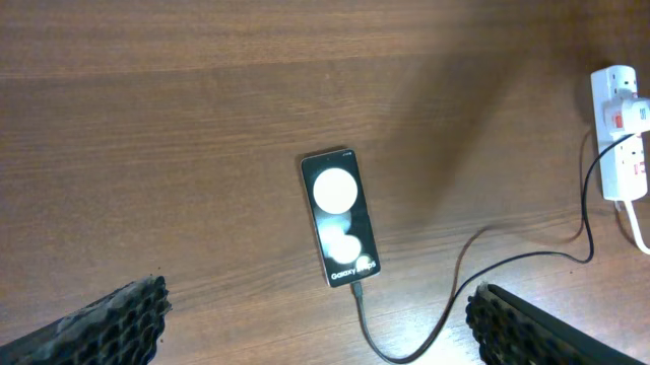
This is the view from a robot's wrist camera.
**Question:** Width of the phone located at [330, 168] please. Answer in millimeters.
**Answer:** About 69 millimeters

